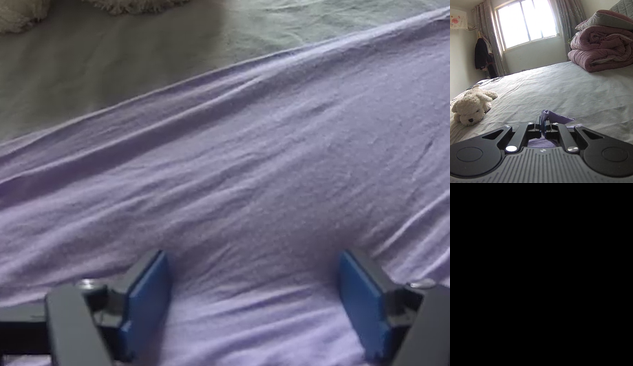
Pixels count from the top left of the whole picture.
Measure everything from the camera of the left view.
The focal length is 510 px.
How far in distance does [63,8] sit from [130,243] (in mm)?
279

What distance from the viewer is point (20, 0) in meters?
0.345

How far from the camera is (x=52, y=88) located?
280 millimetres

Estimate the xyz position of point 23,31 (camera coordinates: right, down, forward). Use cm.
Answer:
(-15.4, -11.2, 35.7)

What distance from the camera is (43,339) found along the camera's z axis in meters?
0.101

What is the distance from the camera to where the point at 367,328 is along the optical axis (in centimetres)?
11.6

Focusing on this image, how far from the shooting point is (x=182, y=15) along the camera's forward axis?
1.083 feet

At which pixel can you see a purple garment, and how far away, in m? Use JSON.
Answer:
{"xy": [231, 153], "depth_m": 0.196}

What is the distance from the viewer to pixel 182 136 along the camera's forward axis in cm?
20.8

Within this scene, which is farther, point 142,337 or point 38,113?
point 38,113

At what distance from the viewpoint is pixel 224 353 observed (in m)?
0.130

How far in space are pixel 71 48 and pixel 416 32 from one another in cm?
21.1

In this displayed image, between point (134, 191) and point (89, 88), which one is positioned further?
point (89, 88)

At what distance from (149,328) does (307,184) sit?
0.078 m

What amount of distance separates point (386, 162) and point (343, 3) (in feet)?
0.574

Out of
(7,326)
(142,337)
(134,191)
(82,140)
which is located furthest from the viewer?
(82,140)

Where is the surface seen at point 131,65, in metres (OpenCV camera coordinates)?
(-0.053, -0.066, 0.283)

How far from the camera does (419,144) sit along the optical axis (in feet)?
0.596
